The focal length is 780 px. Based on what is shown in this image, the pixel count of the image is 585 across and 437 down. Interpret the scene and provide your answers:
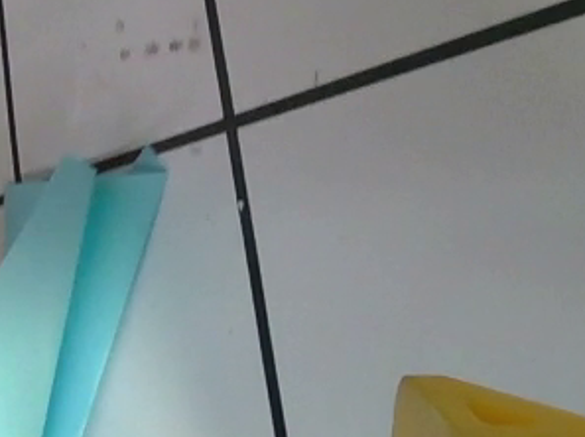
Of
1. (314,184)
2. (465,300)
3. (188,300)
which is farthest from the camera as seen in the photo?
(188,300)

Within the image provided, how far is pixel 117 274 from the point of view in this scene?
23.1cm

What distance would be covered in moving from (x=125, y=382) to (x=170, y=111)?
8.3 centimetres

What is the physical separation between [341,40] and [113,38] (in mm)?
84

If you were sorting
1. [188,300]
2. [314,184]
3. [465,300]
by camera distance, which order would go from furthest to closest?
[188,300], [314,184], [465,300]

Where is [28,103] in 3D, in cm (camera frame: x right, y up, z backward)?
(-9.3, 4.0, -26.2)

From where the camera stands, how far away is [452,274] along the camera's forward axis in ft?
0.57

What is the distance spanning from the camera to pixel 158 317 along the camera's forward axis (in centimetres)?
22.7

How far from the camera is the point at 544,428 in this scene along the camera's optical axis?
82mm

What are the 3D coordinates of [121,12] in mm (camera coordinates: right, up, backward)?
(-53, 64, -232)

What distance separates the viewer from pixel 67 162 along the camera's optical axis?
0.23 m

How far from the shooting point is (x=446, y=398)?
88mm

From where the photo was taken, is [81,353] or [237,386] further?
[81,353]

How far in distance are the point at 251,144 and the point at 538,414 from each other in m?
0.13

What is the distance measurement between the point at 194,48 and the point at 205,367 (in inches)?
3.47

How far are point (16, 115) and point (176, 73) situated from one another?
8.0 centimetres

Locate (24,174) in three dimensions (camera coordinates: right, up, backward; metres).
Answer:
(-0.094, 0.015, -0.264)

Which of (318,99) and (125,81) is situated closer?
(318,99)

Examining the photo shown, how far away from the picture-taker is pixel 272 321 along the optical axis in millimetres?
203

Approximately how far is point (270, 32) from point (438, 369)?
9.0 centimetres

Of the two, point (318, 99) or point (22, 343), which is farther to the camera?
point (22, 343)

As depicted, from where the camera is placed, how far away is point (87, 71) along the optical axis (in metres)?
0.24

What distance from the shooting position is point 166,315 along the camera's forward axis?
8.83 inches
